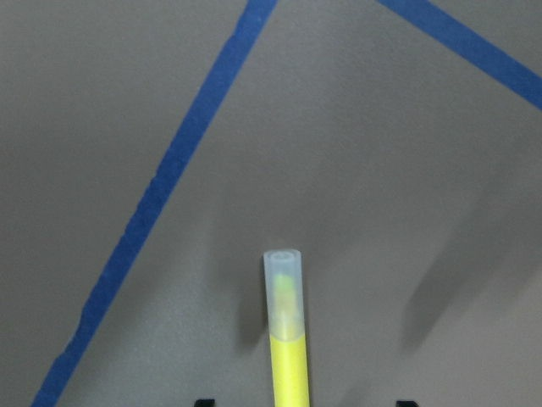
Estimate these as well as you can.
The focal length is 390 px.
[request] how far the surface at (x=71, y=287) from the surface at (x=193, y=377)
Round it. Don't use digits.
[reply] seven centimetres
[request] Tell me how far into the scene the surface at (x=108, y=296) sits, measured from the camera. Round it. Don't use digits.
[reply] eighteen centimetres
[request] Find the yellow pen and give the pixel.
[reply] (x=288, y=360)
